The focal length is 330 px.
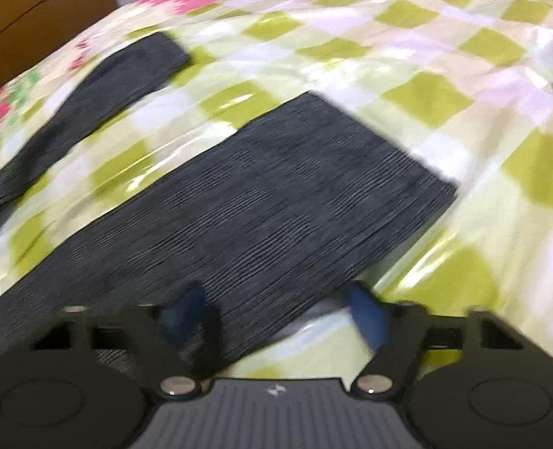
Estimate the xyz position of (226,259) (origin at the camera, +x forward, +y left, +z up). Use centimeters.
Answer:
(19.4, 2.9, -2.1)

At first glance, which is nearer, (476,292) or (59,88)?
(476,292)

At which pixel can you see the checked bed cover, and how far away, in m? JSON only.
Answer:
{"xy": [482, 184], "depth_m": 0.172}

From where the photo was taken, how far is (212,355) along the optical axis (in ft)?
0.51

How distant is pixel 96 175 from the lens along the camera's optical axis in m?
0.27

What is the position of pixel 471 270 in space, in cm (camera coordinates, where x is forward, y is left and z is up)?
(14.9, -10.0, -2.5)

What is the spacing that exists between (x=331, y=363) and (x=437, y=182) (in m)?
0.12

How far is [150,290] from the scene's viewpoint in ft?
0.65

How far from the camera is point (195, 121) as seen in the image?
0.28 metres

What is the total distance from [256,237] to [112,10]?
2.28 m

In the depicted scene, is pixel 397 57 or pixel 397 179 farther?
pixel 397 57

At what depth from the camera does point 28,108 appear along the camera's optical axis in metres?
0.46

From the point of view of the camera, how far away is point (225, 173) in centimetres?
24.1

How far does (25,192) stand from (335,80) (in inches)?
14.25

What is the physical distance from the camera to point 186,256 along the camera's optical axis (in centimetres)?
20.7

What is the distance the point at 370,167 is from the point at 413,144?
0.04 meters

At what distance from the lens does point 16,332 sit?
0.678 ft

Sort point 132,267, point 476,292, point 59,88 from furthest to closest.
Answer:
point 59,88
point 132,267
point 476,292
